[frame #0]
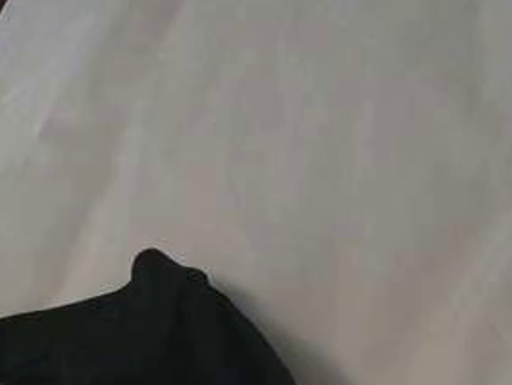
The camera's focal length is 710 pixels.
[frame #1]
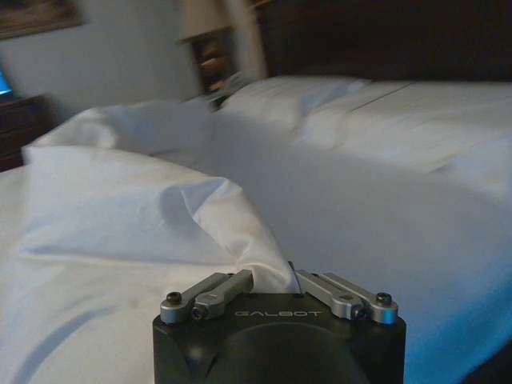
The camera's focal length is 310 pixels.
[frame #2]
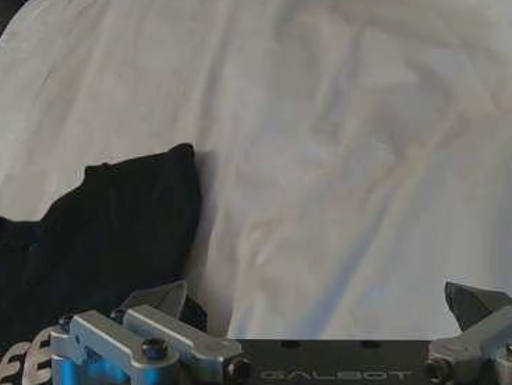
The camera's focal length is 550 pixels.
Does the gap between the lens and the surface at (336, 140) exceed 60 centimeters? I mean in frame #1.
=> Yes
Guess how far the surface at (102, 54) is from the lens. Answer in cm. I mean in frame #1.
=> 302 centimeters
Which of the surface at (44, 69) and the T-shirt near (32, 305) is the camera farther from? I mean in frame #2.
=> The surface at (44, 69)
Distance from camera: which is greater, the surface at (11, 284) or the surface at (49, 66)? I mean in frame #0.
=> The surface at (49, 66)
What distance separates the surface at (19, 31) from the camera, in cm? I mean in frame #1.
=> 268 centimeters
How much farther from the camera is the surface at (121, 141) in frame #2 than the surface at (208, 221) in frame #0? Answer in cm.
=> 39 centimeters
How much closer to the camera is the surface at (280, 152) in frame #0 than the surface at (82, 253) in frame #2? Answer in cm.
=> 26 centimeters
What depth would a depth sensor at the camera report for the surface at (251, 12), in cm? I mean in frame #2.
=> 70 centimeters
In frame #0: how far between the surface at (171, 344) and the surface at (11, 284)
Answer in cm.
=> 17 centimeters
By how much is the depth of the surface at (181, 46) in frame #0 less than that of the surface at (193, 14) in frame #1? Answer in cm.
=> 174 centimeters
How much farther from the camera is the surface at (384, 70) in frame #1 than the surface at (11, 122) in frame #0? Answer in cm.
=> 70 centimeters
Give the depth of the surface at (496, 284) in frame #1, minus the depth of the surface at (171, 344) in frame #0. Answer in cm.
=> 20 centimeters
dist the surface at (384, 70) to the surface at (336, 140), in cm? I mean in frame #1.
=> 51 centimeters
